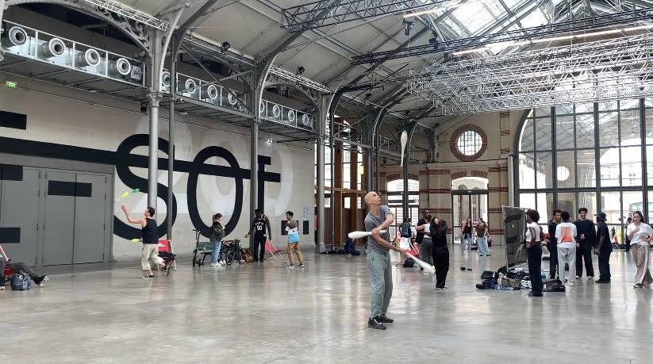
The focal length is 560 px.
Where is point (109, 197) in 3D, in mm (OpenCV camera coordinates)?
(-6561, 481, 17047)

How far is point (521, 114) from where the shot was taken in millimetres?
31875

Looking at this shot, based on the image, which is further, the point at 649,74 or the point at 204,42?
the point at 649,74

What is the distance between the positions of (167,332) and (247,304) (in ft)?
7.33

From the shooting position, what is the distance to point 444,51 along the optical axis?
2005 centimetres

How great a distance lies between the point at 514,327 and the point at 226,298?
456 centimetres

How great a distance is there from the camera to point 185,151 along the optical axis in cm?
1991

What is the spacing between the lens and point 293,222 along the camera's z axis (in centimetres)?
1516

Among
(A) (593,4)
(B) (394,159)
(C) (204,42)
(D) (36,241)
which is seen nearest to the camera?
(D) (36,241)

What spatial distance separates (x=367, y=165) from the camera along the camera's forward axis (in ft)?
91.2

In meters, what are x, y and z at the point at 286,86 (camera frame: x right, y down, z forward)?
(-1.63, -3.90, 23.08)

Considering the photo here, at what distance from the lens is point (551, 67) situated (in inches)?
872

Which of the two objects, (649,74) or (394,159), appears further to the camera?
(394,159)

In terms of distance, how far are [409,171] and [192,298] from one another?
27.1m

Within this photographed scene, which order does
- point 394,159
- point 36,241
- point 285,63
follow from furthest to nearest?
1. point 394,159
2. point 285,63
3. point 36,241

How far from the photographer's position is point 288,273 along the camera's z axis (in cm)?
1376

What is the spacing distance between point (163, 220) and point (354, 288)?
997 cm

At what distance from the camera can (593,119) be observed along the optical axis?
30.1 metres

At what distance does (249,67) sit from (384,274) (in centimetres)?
1436

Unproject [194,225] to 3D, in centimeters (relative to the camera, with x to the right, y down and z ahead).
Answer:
(-471, 156, 2014)

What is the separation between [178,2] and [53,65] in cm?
376

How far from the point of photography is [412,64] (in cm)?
2541

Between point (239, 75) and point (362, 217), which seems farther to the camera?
point (362, 217)
